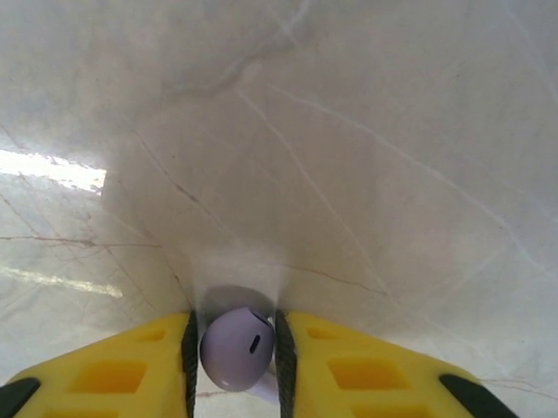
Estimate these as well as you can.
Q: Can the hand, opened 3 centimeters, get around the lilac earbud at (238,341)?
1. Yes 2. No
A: 1
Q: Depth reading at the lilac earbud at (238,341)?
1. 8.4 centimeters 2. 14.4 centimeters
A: 1
